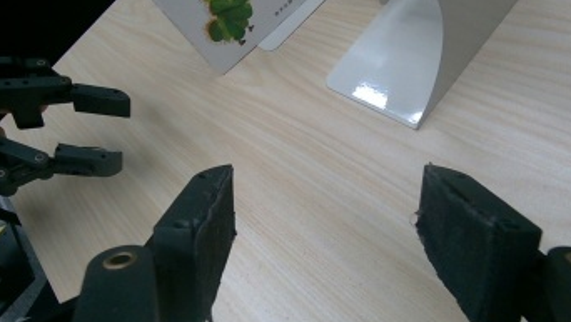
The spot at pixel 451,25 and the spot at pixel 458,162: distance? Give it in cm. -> 7.7 centimetres
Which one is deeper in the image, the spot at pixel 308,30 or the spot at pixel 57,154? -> the spot at pixel 308,30
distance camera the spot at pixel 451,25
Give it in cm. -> 19.0 centimetres
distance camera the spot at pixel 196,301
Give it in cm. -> 7.0 centimetres
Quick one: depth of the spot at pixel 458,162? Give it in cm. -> 21.2 centimetres
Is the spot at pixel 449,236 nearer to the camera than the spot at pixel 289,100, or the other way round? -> the spot at pixel 449,236
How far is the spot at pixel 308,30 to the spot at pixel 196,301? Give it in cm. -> 28.0 centimetres
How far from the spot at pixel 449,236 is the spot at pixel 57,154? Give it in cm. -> 24.0 centimetres
